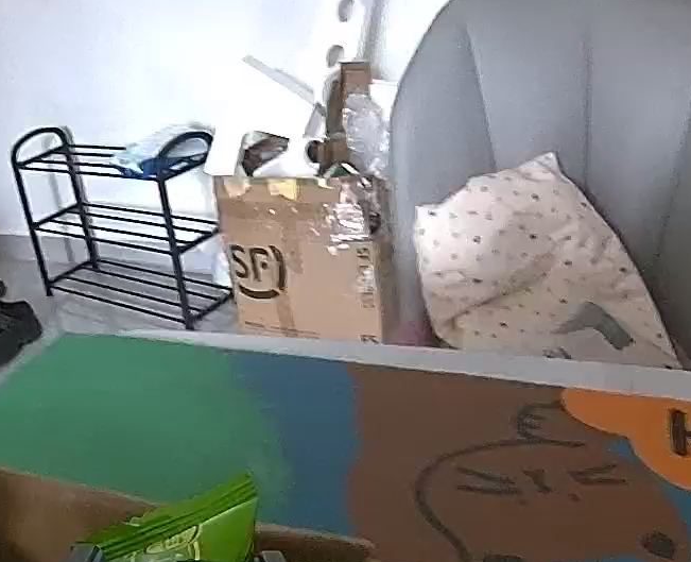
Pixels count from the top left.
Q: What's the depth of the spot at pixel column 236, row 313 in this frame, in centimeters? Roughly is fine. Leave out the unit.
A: 209
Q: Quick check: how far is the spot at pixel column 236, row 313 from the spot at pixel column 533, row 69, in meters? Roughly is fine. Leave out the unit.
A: 1.30
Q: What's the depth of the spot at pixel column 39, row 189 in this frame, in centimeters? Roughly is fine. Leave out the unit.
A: 243
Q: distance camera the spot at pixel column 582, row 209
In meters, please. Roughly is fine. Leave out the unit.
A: 0.91
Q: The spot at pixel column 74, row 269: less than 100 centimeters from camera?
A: Nope
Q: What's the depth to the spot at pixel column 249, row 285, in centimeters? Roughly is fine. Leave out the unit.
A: 194
